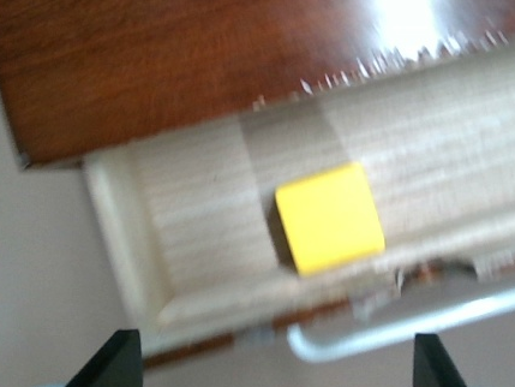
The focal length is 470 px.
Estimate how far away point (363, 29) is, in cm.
20.6
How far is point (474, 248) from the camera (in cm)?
25.0
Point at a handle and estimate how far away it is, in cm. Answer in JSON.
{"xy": [510, 293], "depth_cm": 27.0}
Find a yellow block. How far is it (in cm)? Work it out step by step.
Location: (329, 218)
Opposite edges: (316, 175), (343, 262)
Apparent span = √((343 − 316)² + (262 − 175)²) = 91 px
Actual span ≈ 4.9 cm
Depth = focal length × actual span / apparent span = 470 × 4.9 / 91 = 25.3 cm
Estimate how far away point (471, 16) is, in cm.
20.5
